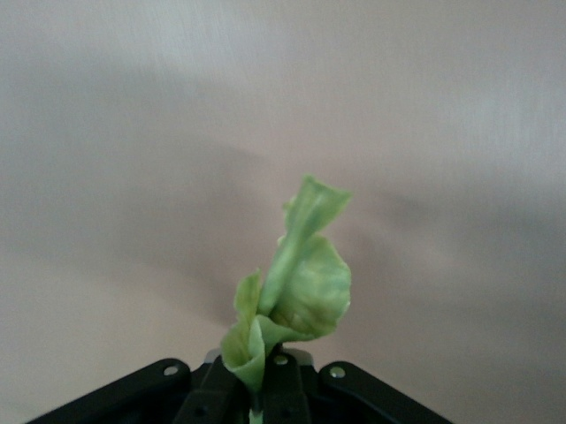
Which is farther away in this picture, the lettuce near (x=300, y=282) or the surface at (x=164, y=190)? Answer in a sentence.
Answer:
Comparing the lettuce near (x=300, y=282) with the surface at (x=164, y=190), the object at greater depth is the surface at (x=164, y=190).
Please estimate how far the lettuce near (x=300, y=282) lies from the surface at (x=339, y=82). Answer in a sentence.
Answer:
The direct distance between the lettuce near (x=300, y=282) and the surface at (x=339, y=82) works out to 11.1 cm.
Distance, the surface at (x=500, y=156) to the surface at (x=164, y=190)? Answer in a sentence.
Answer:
The vector from the surface at (x=500, y=156) to the surface at (x=164, y=190) has a length of 20.0 cm.
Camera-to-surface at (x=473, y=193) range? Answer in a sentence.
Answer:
The range from the camera to the surface at (x=473, y=193) is 19.5 cm.
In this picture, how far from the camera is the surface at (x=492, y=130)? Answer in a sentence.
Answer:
The surface at (x=492, y=130) is at a depth of 18.5 cm.
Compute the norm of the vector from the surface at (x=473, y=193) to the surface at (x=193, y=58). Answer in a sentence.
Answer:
The distance from the surface at (x=473, y=193) to the surface at (x=193, y=58) is 17.8 cm.
